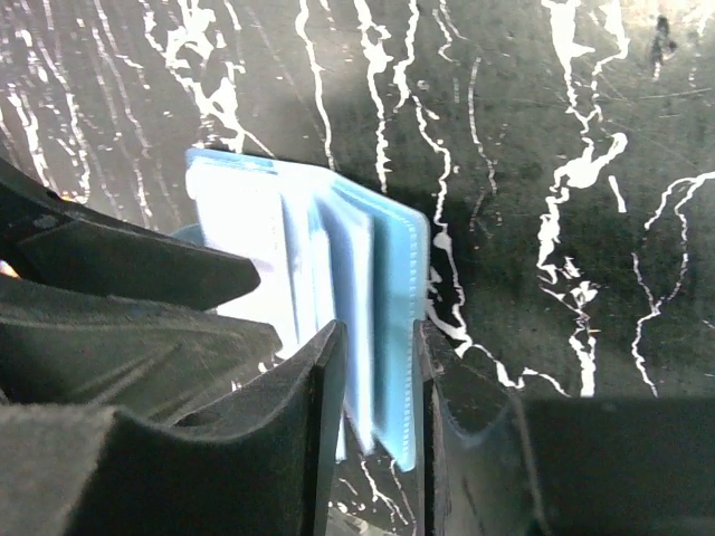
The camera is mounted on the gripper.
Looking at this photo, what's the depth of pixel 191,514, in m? 0.048 meters
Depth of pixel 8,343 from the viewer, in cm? 14.1 centimeters
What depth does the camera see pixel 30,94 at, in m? 0.345 meters
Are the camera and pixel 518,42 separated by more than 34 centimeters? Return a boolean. false
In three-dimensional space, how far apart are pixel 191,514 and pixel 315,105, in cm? 17.1 centimeters
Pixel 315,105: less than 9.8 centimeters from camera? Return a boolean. false
